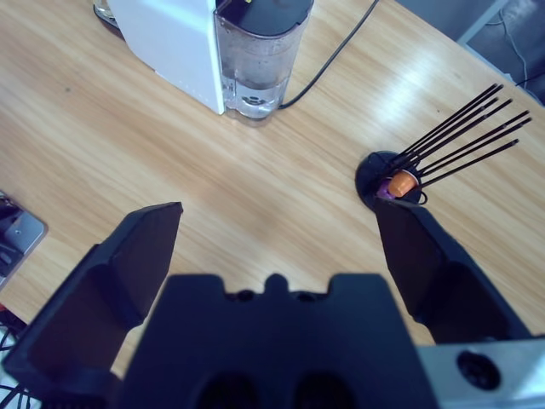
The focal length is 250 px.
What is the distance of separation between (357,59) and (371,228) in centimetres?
30.8

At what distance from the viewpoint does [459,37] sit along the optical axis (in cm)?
153.9

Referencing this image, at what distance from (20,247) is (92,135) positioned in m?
0.176

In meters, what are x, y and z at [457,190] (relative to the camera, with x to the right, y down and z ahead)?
(0.305, -0.044, 0.430)

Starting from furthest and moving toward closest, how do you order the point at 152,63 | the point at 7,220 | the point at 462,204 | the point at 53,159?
the point at 462,204, the point at 152,63, the point at 53,159, the point at 7,220

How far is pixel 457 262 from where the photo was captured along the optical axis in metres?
0.070

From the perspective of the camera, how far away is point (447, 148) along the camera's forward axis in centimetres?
44.4

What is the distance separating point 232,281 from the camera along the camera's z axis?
0.350m

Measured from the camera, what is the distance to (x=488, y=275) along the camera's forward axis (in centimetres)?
40.7

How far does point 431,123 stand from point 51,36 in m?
0.651

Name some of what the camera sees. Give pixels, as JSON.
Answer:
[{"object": "cable", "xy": [341, 47]}]

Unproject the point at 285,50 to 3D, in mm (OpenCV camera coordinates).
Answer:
(7, -176, 269)

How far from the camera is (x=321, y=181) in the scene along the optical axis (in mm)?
400

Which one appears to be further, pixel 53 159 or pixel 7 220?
pixel 53 159

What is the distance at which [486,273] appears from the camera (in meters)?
0.408

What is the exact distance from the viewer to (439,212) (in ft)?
1.370

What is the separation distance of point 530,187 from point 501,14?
208.4 centimetres

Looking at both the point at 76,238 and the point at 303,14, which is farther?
the point at 76,238
